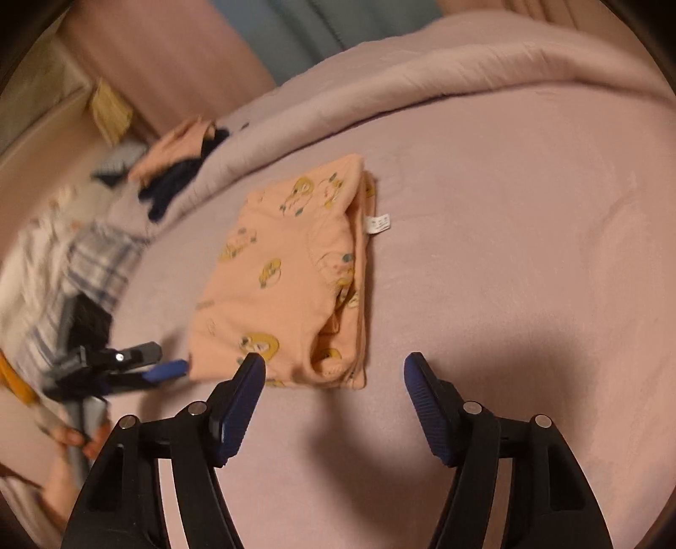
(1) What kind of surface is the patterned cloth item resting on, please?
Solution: It is resting on what looks like a bed with a plain pinkish cover.
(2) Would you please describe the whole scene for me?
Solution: A folded orange or peach cloth item with a yellow cartoon pattern lies in the middle, with the dark jaws of a gripper in the foreground. A second gripper, with a hand near it, is visible at the left. More fabric and clothing are piled in the blurry background on the left, and curtains hang at the top.
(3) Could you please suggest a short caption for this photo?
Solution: Folded patterned garment between grippers
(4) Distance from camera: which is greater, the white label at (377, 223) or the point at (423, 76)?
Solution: point at (423, 76)
